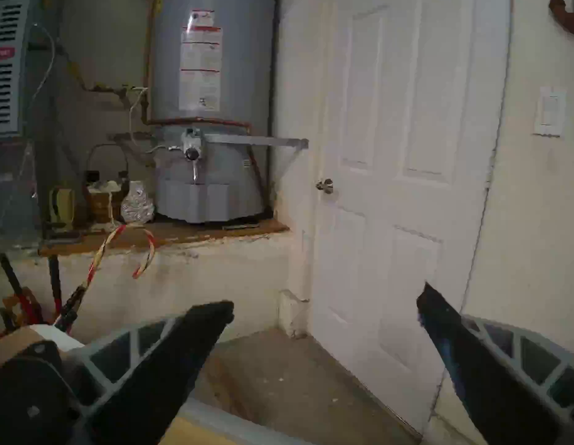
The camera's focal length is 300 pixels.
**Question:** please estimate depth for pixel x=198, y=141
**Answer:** Looks like 53.2 in.

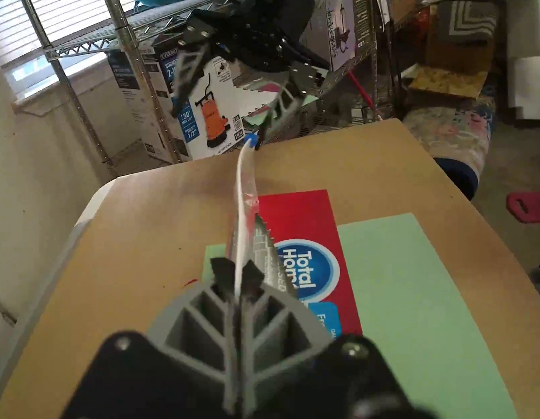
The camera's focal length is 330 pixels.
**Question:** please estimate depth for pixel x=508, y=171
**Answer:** Looks like 60.5 in.

